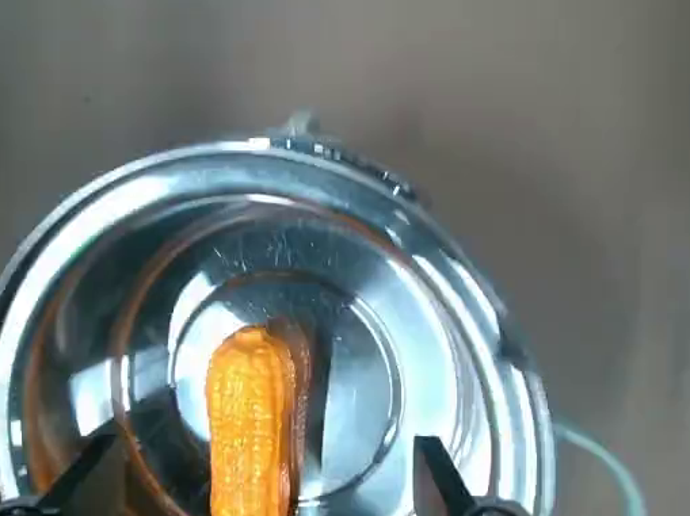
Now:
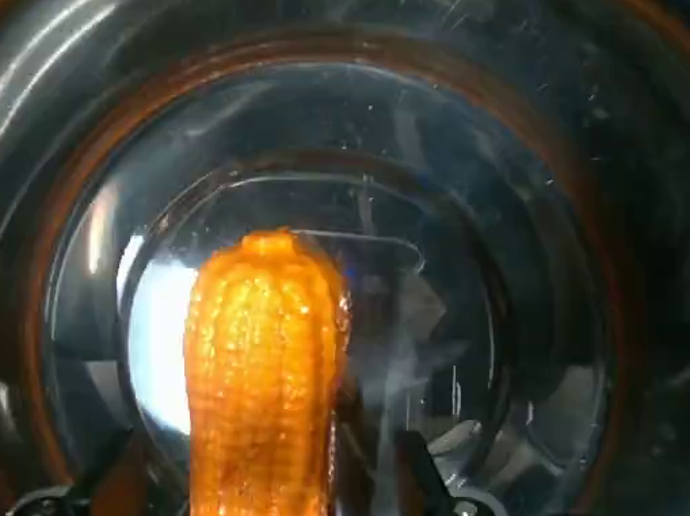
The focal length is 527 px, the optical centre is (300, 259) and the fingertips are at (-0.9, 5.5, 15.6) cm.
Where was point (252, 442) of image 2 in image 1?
[241, 443]
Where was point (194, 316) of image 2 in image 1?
[210, 376]
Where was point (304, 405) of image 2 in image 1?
[267, 423]
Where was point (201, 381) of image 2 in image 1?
[214, 410]
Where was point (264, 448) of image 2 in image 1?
[247, 446]
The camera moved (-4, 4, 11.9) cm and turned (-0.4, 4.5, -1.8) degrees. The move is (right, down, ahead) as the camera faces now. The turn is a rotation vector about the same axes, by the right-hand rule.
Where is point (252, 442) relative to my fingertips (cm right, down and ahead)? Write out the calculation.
Same point in image 1: (241, 443)
Lens distortion: small
With the camera's turn undone = (241, 443) rotated by (0.4, -4.5, 1.8) degrees = (193, 439)
Disparity in x = 193 - 252 = -59 px
Pixels from centre = 193 - 300 = -107 px
Depth = (focal length * move right - pixels from centre * move ahead) / disparity = (527 * (-4) - (-107) * 11.9) / (-59) = (-2108 - (-1273.3)) / (-59) = -834.7 / (-59) = 14.1 cm
Right of the camera = (x - centre x) * depth / focal length = (252 - 300) * 14.1 / 527 = -1.3 cm
Down from the camera = (y - centre y) * depth / focal length = (442 - 259) * 14.1 / 527 = 4.9 cm
From the fingertips = (right, down, depth) - fingertips = (-1.3, 4.9, 14.1) - (-0.9, 5.5, 15.6) = (-0.4, -0.6, -1.5) cm
Is that point where the fingertips would close? yes
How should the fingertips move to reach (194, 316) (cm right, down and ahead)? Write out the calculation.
Same point in image 1: (210, 376)
Lens distortion: small
With the camera's turn undone = (210, 376) rotated by (0.4, -4.5, 1.8) degrees = (163, 371)
Disparity in y = 371 - 316 = 55 px
Pixels from centre = 371 - 259 = 112 px
Depth = (focal length * move down - pixels from centre * move ahead) / disparity = (527 * 4 - 112 * 11.9) / 55 = (2108 - 1332.8) / 55 = 775.2 / 55 = 14.1 cm
Right of the camera = (x - centre x) * depth / focal length = (194 - 300) * 14.1 / 527 = -2.8 cm
Down from the camera = (y - centre y) * depth / focal length = (316 - 259) * 14.1 / 527 = 1.5 cm
From the fingertips = (right, down, depth) - fingertips = (-2.8, 1.5, 14.1) - (-0.9, 5.5, 15.6) = (-1.9, -4.0, -1.5) cm
Is that point where the fingertips would close? no
